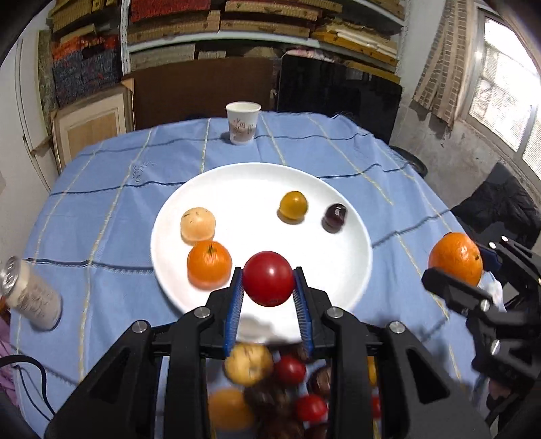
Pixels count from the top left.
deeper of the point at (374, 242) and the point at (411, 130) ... the point at (411, 130)
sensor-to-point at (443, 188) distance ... 1093 mm
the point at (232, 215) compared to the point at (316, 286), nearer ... the point at (316, 286)
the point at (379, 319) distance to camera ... 198 mm
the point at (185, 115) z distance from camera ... 1033 mm
